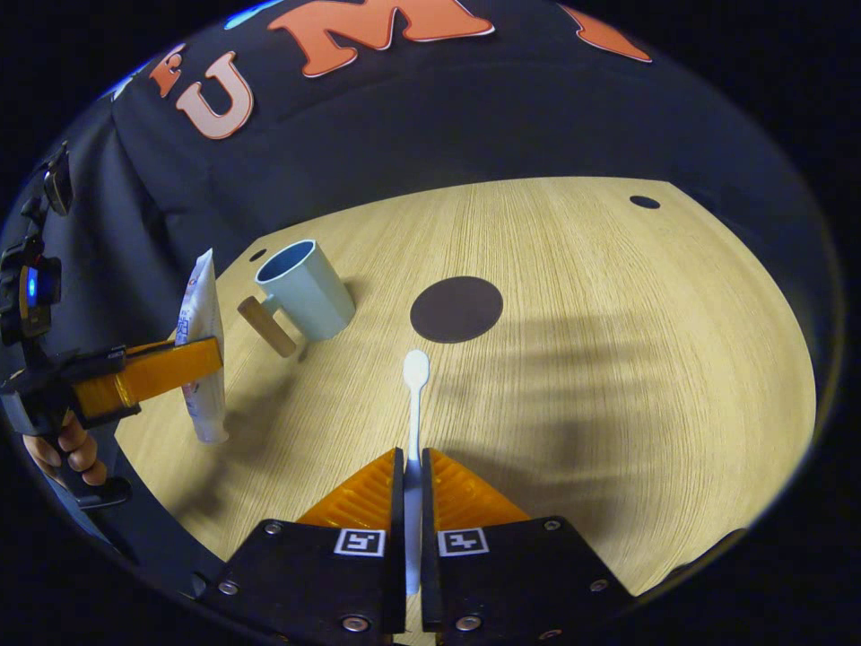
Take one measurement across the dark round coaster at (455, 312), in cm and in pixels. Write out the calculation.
True size ≈ 8.6 cm
Edge pixels: (411, 309), (501, 309)
Size in pixels = 501 - 411 = 90 px
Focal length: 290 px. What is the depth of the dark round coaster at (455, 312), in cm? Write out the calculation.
Depth = focal length × true size / size in pixels = 290 × 8.6 / 90 = 27.7 cm
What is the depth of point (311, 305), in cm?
25.9
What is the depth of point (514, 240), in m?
0.307
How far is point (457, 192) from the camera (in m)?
0.475
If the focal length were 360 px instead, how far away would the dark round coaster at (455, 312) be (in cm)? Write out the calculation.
Depth = focal length × true size / size in pixels = 360 × 8.6 / 90 = 34.4 cm
